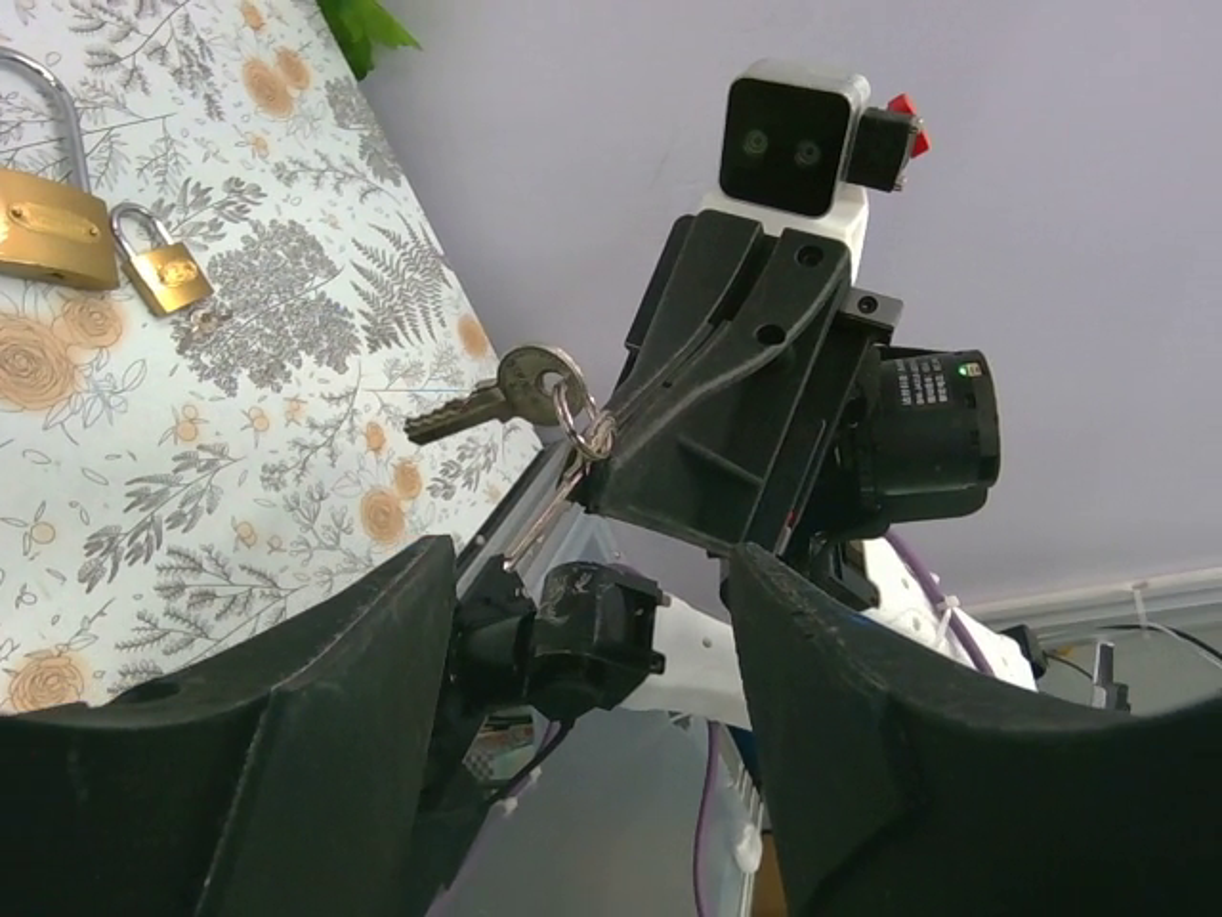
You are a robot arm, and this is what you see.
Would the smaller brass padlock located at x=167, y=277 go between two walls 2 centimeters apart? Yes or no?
no

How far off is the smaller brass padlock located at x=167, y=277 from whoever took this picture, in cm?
~38.9 centimeters

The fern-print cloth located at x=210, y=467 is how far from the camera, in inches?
~15.6 inches

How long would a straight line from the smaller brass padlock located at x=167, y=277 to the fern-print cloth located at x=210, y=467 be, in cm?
~10.1 centimeters

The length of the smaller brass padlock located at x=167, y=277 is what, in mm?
~60 millimeters

